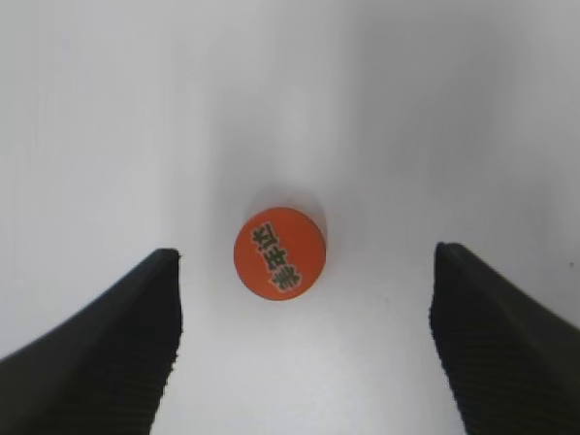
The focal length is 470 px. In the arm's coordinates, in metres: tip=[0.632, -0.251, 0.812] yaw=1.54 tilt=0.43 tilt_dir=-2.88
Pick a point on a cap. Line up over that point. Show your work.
Cap: at (279, 252)
Where the gripper would land: (317, 266)
Gap right in the image ≈ -0.011 m
Gap up in the image ≈ 0.004 m
Image right, in the arm's axes = (cos(yaw), sin(yaw)) = (cos(1.54), sin(1.54)) = (0.031, 1.000)
Image up, in the arm's axes = (-sin(yaw), cos(yaw)) = (-1.000, 0.031)
Move = gap right · image right + gap up · image up = -0.011 · (0.031, 1.000) + 0.004 · (-1.000, 0.031) = (-0.004, -0.011) m
Goal = tip + move = (0.632, -0.251) + (-0.004, -0.011) = (0.628, -0.262) m
Distance to move = √((-0.004)² + (-0.011)²) = 0.012 m
Lined up already (within 0.02 m)? 0.012 < 0.02, so yes
